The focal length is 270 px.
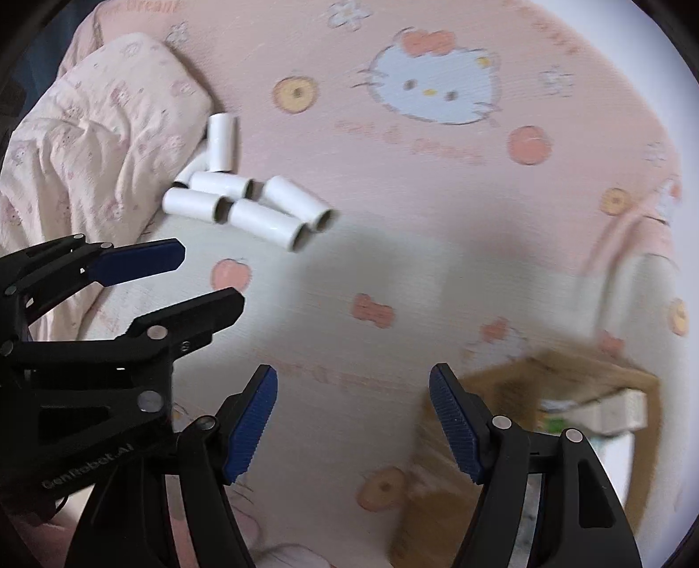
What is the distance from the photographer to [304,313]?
34.1 centimetres

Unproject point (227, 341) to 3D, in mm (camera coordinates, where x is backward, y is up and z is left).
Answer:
(-297, -67, 145)

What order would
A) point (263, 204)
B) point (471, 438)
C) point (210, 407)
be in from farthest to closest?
1. point (263, 204)
2. point (210, 407)
3. point (471, 438)

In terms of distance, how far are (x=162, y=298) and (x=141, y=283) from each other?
0.043m

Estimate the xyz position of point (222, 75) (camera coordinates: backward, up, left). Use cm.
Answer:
(-31.2, 34.3, 20.7)

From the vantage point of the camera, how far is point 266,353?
308 millimetres

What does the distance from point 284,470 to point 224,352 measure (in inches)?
6.31

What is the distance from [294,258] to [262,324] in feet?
0.321

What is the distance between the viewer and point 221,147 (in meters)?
0.349

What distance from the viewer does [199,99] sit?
0.296 meters

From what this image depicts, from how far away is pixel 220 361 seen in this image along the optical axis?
0.937ft

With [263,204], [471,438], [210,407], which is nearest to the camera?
[471,438]

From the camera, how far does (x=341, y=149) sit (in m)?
0.369

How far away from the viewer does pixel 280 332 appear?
323mm

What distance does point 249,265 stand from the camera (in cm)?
33.7

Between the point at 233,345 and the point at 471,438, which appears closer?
the point at 471,438

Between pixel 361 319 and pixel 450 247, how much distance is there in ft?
0.574

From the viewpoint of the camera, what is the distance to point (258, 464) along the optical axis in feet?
0.838

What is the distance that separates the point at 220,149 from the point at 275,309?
26.1cm

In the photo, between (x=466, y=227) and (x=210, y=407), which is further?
(x=466, y=227)

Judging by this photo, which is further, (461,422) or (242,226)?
(242,226)

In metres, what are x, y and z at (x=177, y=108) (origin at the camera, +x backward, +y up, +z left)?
(-0.279, 0.262, 0.252)

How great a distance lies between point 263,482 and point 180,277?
0.275m
